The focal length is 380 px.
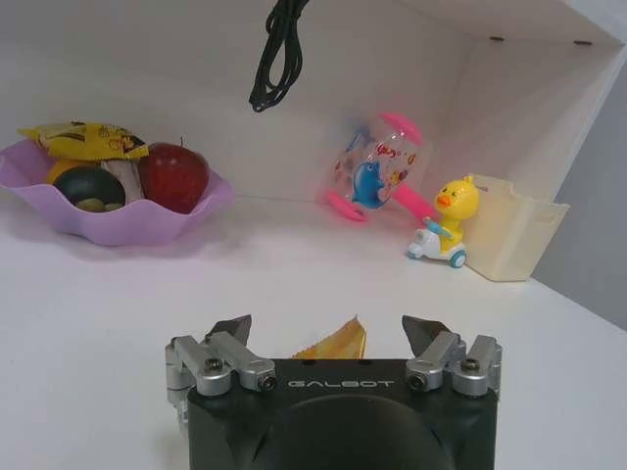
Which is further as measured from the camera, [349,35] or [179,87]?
[349,35]

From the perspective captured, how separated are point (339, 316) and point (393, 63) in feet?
1.47

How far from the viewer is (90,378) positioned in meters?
0.22

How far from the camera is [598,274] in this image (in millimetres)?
698

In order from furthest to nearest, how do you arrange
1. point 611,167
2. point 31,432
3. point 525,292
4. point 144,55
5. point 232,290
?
point 611,167, point 525,292, point 144,55, point 232,290, point 31,432

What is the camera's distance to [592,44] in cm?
51.1

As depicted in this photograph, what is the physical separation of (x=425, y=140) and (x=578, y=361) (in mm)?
450

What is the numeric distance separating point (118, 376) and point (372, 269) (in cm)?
30.5

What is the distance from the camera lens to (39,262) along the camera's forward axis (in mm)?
303

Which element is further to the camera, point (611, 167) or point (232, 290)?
point (611, 167)

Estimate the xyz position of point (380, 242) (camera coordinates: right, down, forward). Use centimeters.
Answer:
(10.4, 0.6, 55.6)

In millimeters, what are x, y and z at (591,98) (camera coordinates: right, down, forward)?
(379, -188, 511)

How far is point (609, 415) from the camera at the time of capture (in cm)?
31.4

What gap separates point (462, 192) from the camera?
49.6cm

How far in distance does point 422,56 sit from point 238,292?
0.51m

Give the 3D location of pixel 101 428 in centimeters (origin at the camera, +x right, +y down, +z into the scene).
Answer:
(-10.4, 9.6, 19.1)

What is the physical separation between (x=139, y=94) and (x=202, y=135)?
0.09m

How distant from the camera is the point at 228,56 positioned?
0.49 meters

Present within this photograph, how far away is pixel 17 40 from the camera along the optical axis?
39.2cm

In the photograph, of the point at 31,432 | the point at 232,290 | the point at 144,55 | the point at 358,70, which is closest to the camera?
the point at 31,432

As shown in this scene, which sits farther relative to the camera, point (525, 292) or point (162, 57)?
point (525, 292)

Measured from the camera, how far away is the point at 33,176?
0.36m

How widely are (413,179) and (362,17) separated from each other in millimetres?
308
